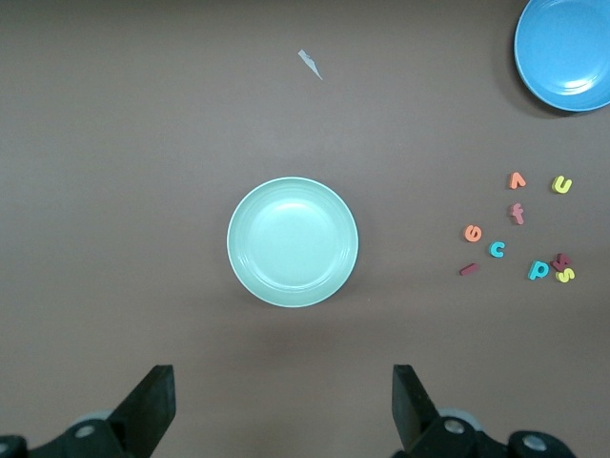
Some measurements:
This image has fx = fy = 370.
how far do the fingers have to go forward to get to the plate at [291, 234]
[cm] No need to be exact.
Answer:
Approx. 41 cm.
